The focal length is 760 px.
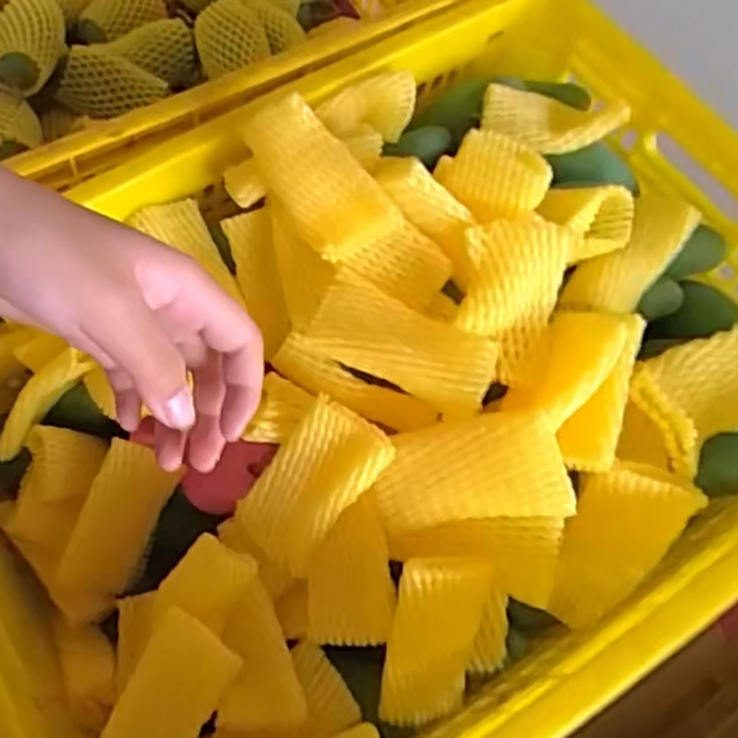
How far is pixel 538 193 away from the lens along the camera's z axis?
47.9 cm

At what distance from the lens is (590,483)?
0.503 m

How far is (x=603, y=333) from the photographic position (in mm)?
481

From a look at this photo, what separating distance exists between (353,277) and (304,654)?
24.2 centimetres

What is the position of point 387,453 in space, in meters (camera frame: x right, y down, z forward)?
(0.008, 0.049, 0.464)

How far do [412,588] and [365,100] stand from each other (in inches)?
13.39

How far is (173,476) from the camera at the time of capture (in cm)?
54.9

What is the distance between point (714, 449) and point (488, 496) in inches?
7.36

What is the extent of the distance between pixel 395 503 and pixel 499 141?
0.750ft

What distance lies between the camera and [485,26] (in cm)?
60.6

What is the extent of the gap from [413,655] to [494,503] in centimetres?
10.1

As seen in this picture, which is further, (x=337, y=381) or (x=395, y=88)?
(x=395, y=88)

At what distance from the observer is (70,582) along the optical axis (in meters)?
0.523

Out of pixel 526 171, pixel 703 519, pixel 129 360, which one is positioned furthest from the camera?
pixel 703 519

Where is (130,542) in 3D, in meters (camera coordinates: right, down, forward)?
(-0.174, 0.125, 0.544)

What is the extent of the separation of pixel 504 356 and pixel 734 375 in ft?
0.497

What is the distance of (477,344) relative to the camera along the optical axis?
464mm

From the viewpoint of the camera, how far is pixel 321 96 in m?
0.549

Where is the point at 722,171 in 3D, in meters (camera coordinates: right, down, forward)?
(0.251, -0.146, 0.598)

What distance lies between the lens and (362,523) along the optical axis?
1.613 ft

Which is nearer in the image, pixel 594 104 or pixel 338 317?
pixel 338 317

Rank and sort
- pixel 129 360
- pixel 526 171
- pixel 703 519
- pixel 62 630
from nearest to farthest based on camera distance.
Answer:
1. pixel 129 360
2. pixel 526 171
3. pixel 62 630
4. pixel 703 519

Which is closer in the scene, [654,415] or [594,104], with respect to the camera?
[654,415]
